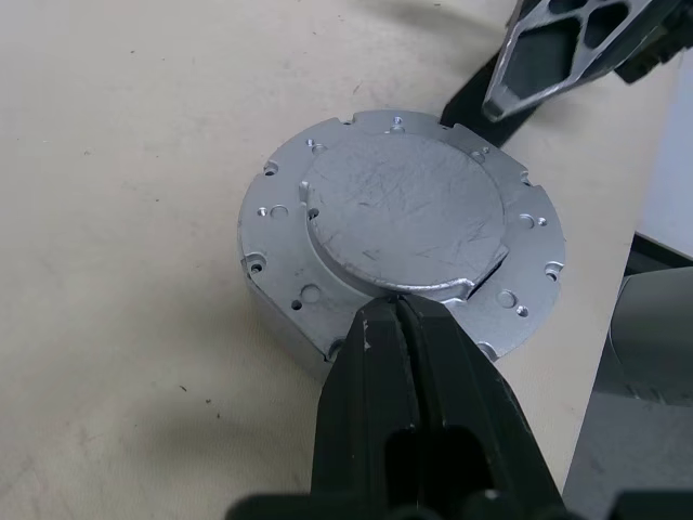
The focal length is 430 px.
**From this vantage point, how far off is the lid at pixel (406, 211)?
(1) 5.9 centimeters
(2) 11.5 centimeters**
2

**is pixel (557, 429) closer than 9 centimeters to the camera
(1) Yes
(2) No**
2

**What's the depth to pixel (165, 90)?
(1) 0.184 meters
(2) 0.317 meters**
1

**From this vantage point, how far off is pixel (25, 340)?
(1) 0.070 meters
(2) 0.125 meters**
2

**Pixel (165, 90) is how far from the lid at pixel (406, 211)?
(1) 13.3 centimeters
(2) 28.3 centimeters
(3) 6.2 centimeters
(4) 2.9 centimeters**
1

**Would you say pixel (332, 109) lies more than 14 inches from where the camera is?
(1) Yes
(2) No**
2

